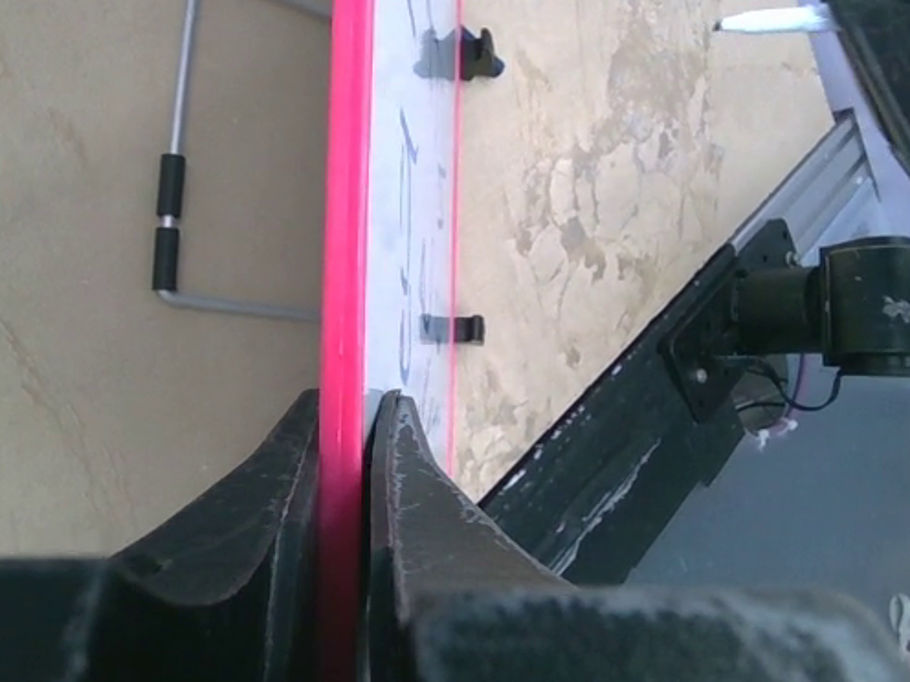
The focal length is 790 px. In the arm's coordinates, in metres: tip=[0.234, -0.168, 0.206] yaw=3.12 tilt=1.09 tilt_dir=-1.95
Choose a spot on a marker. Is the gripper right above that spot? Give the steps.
Marker: at (775, 21)
Spot straight below the gripper: (85, 394)
Error right in the picture ≈ 0.196 m
Error up in the picture ≈ 0.141 m
Picture right, in the arm's axes = (cos(yaw), sin(yaw)) = (cos(3.12), sin(3.12)) = (-1.000, 0.022)
Picture up, in the arm's axes = (-sin(yaw), cos(yaw)) = (-0.022, -1.000)
Move = error right × picture right + error up × picture up = 0.196 × (-1.000, 0.022) + 0.141 × (-0.022, -1.000) = (-0.199, -0.137) m
Goal = tip + move = (0.234, -0.168) + (-0.199, -0.137) = (0.035, -0.305) m
Distance to move = √((-0.199)² + (-0.137)²) = 0.242 m
Lined up (within 0.02 m)? 0.242 ≥ 0.02, so no
